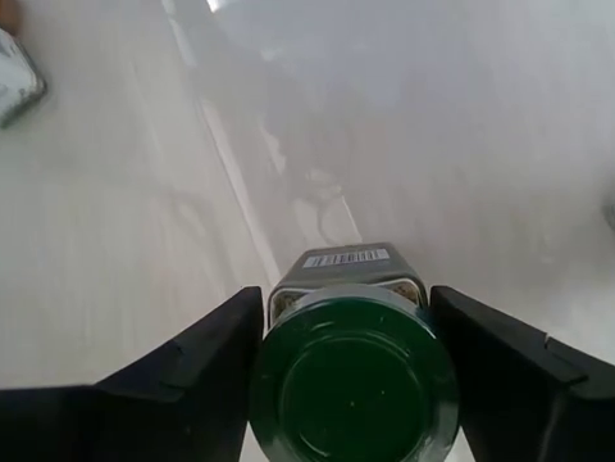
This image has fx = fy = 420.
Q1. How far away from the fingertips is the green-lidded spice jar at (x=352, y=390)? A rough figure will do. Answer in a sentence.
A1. The green-lidded spice jar at (x=352, y=390) is 3 centimeters away.

